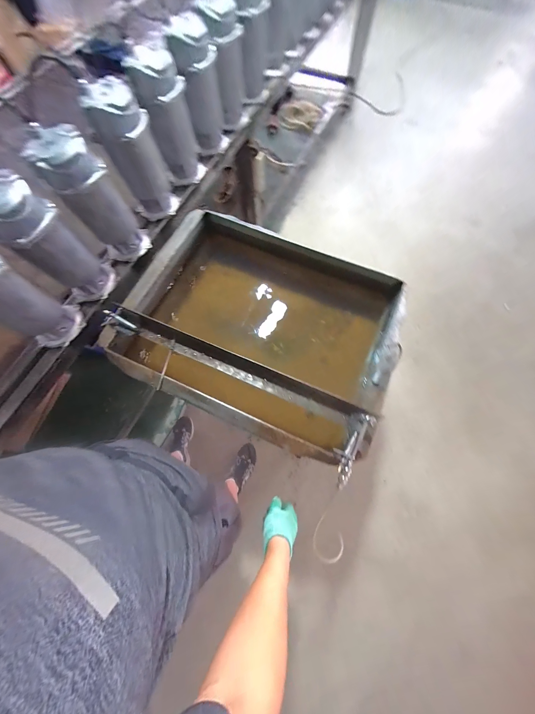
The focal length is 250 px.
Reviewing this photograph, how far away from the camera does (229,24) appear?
74.5cm

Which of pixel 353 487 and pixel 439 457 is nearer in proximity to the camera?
pixel 353 487

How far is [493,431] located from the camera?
4.489ft

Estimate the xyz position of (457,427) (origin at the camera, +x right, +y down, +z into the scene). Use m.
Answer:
(1.051, 0.388, 1.369)

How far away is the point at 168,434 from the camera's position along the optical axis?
53.92 inches

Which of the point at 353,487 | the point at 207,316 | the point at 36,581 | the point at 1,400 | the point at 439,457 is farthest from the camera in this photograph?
the point at 439,457

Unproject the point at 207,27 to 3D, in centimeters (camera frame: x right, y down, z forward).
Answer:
(-17.1, -94.1, 70.4)

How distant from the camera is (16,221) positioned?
50.0 cm

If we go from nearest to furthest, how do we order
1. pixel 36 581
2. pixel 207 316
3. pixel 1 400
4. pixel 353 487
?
pixel 36 581 → pixel 1 400 → pixel 207 316 → pixel 353 487

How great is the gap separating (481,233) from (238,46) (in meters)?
2.03

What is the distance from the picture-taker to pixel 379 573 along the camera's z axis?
117.0 cm

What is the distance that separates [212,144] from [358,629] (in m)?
2.04

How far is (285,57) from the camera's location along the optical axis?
1.11 meters

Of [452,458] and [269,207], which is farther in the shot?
[269,207]

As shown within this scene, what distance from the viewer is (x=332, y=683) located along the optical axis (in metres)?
1.02

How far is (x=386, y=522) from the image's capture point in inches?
50.45

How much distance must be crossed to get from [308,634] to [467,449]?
1.16 m

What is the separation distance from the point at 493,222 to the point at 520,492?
179.7 cm

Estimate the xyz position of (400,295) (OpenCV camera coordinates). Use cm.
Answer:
(40.1, -18.6, 74.3)

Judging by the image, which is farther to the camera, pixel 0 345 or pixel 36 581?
pixel 0 345

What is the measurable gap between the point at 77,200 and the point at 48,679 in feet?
2.56

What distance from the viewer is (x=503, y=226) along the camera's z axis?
1.77 meters

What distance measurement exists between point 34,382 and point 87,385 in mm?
674
